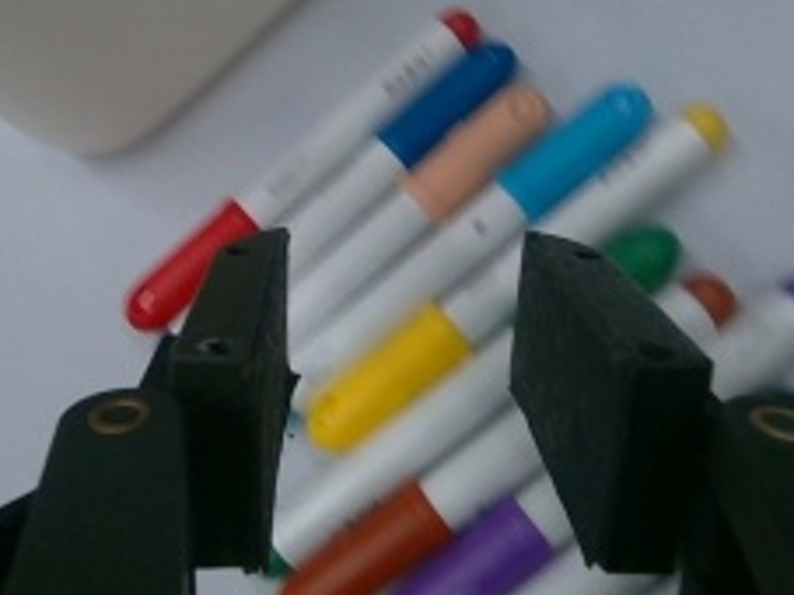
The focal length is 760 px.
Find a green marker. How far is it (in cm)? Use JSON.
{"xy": [638, 250], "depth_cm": 18.8}
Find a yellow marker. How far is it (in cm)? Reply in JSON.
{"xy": [498, 274], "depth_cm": 19.6}
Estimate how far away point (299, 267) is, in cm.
21.2
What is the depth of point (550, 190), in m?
0.199
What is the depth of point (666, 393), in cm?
6.9
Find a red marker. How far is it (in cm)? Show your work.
Position in the image: (295, 173)
Endpoints: (131, 323), (469, 14)
Size in the image = √((469 − 131)² + (323 − 14)²) = 458 px
Real size ≈ 13.4 cm
Distance from the camera = focal length × real size ÷ size in the image = 760 × 13.4 ÷ 458 = 22.2 cm
